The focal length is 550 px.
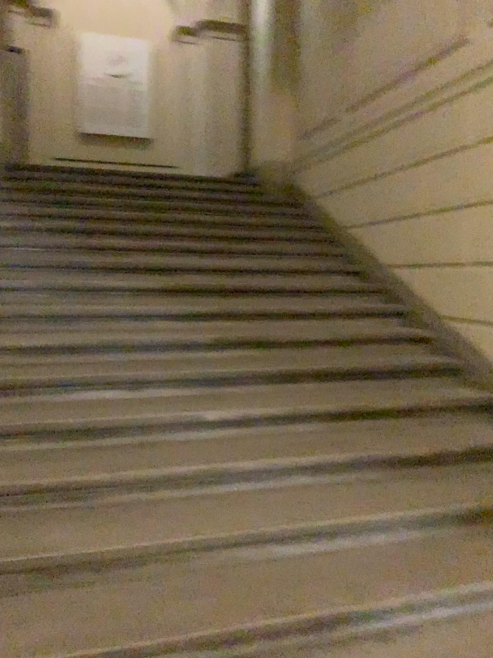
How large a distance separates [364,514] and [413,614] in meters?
0.41

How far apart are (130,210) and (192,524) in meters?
3.34

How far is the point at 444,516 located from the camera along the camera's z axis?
89.5 inches

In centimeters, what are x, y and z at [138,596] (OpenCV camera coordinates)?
(-36, 88, 179)

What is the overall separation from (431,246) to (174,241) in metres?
1.91

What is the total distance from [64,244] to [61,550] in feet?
9.03

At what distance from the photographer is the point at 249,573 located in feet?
6.34

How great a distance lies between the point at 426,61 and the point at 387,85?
0.49 m

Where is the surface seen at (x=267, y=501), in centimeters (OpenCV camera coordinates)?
(8, 69, 217)

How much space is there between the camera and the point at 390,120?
13.8 ft

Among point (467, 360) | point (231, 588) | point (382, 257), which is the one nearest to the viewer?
point (231, 588)

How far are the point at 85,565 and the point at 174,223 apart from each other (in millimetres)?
3192

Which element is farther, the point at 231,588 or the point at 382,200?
the point at 382,200

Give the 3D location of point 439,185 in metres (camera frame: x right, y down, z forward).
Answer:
(1.26, -0.93, 3.62)

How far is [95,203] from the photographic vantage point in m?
4.84

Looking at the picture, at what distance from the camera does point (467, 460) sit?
8.56 feet

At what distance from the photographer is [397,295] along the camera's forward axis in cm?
399

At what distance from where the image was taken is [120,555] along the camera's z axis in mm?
1899

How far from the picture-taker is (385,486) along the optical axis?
2.38 meters

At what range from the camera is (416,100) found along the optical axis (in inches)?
153

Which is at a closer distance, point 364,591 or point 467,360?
point 364,591

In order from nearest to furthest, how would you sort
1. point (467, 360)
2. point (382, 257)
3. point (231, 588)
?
point (231, 588)
point (467, 360)
point (382, 257)
